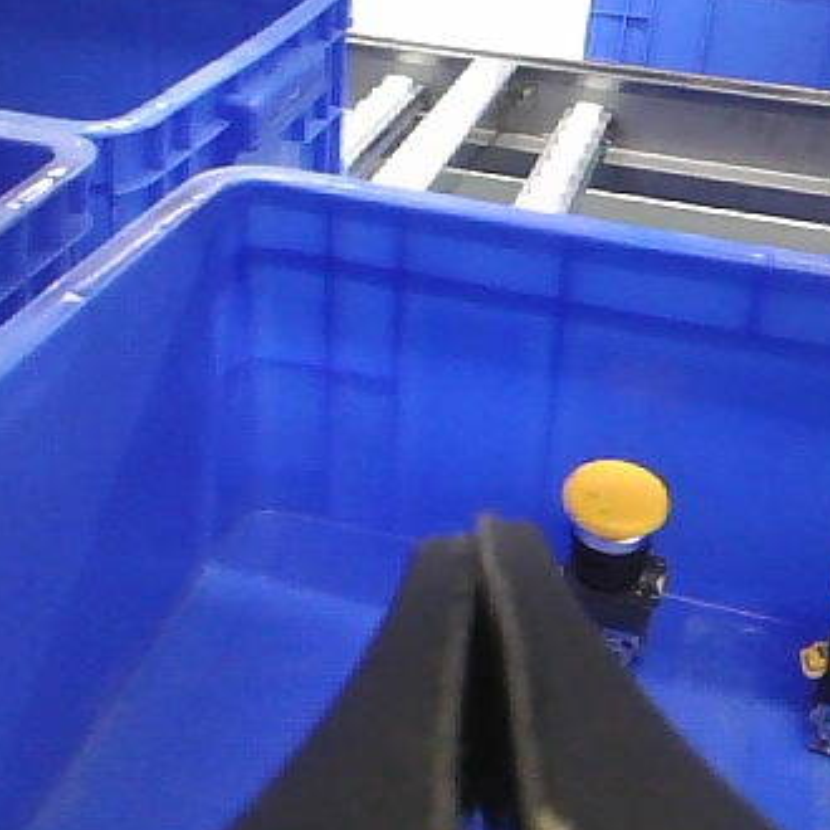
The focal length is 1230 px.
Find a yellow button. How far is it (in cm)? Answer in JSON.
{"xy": [617, 501], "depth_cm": 42.0}
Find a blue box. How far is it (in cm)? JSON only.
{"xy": [677, 11], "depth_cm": 113.3}
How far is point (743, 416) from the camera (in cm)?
43.9
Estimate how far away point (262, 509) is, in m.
0.513
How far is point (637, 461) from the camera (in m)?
0.459
